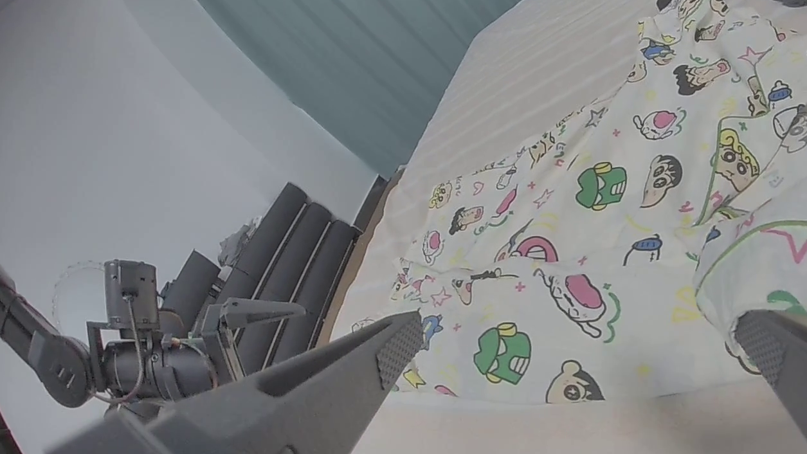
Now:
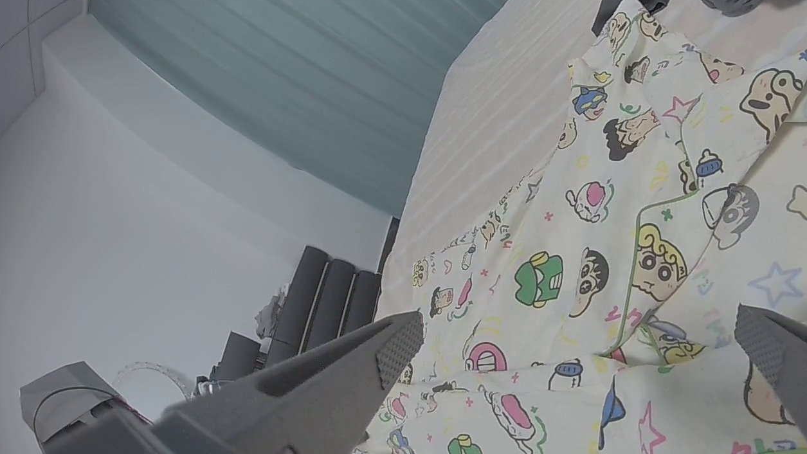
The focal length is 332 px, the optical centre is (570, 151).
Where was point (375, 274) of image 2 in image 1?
[350, 225]
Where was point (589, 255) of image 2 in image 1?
[662, 159]
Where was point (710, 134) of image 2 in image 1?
[782, 70]
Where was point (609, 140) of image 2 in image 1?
[679, 80]
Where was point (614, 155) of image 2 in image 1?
[683, 91]
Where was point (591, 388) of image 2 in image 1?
[672, 260]
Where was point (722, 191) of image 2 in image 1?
[792, 110]
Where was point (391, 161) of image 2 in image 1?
[392, 118]
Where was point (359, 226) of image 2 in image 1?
[345, 177]
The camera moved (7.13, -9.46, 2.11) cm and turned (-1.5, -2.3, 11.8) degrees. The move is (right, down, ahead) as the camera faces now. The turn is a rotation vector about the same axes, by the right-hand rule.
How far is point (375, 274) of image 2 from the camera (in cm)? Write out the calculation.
Same point in image 1: (350, 225)
Lens distortion: too large to triangulate
Estimated depth ≈ 183.0 cm
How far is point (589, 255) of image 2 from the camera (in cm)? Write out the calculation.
Same point in image 1: (662, 159)
Lens distortion: small
With the camera's turn undone = (662, 159) rotated by (1.5, 2.3, -11.8) degrees = (675, 130)
Parallax in y = 130 - 255 = -125 px
Pixels from centre = 130 - 151 = -21 px
Depth = (focal length × move down - pixels from centre × move ahead) / parallax = (332 × (-9.46) - (-21) × 2.11) / (-125) = (-3140.72 - (-44.31)) / (-125) = -3096.41 / (-125) = 24.8 cm
